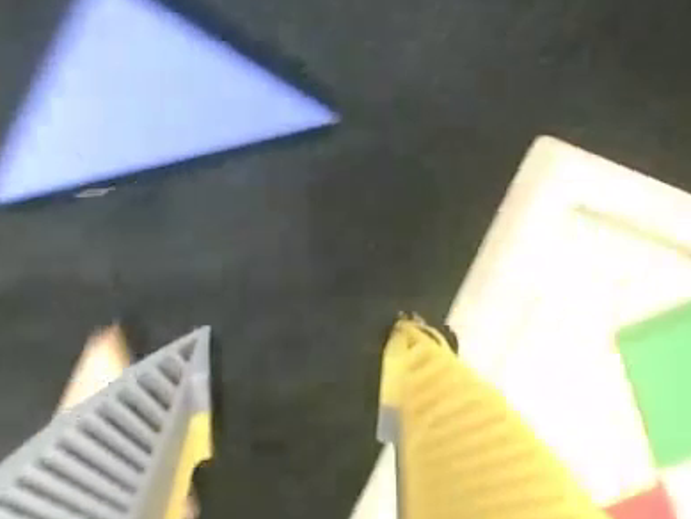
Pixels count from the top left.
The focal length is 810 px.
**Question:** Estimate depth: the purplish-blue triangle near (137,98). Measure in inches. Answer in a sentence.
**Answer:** The purplish-blue triangle near (137,98) lies at roughly 5 in from the camera.

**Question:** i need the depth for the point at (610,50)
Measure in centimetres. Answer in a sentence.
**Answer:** In camera coordinates, the point at (610,50) has a depth of 15 cm.

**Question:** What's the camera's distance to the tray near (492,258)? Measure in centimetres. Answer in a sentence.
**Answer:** Seen from the camera, the tray near (492,258) lies at a depth of 16 cm.

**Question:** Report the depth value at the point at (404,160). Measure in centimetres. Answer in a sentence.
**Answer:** The distance between the lens and the point at (404,160) is 15 cm.

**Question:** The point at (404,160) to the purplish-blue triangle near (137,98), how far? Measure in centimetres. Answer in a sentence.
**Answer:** A string stretched from the point at (404,160) to the purplish-blue triangle near (137,98) would measure 5 cm.

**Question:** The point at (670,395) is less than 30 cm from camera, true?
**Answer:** yes

